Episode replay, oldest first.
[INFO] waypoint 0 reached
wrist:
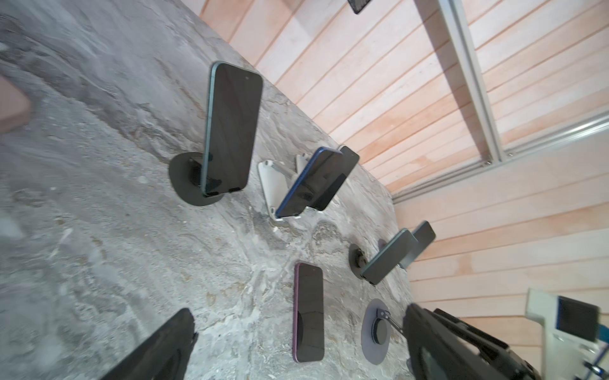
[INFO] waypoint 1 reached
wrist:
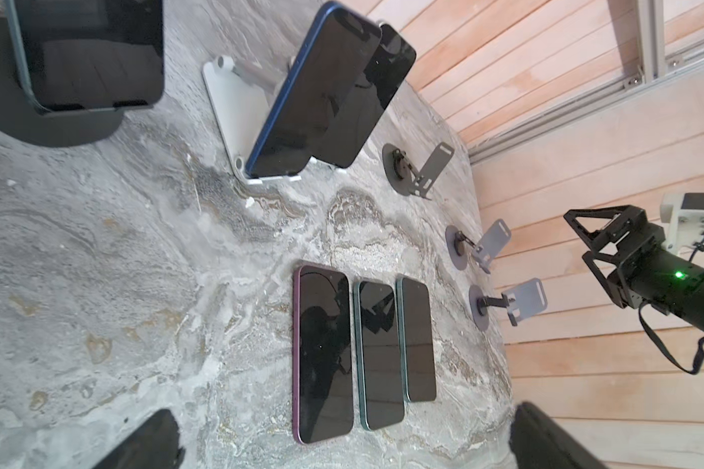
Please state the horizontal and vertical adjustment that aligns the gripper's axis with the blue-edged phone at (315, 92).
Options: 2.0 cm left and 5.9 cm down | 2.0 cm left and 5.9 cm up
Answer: 2.0 cm left and 5.9 cm up
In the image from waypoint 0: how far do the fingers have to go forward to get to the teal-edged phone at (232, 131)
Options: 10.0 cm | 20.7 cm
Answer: 20.7 cm
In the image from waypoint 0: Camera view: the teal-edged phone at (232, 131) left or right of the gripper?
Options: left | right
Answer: left
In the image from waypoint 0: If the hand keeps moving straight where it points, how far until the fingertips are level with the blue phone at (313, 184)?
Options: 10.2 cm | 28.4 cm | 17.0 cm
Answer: 28.4 cm
